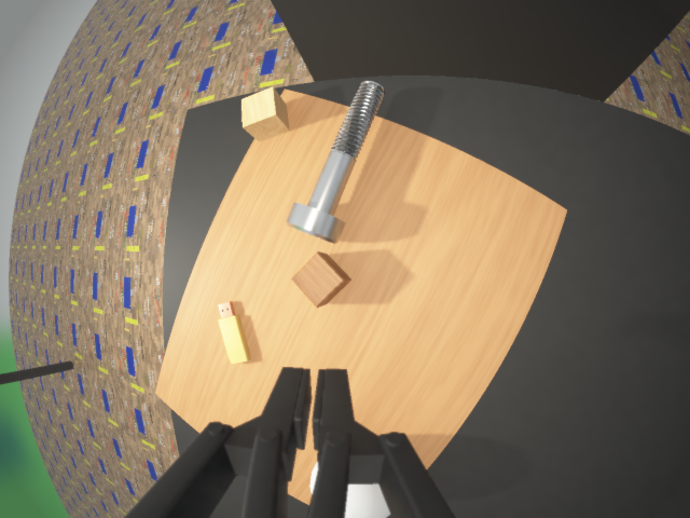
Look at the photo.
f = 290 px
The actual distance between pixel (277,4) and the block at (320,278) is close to 562 millimetres.
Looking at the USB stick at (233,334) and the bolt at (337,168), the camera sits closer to the bolt.
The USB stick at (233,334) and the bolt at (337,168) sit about 148 millimetres from each other.
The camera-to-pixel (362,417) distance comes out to 197 millimetres.
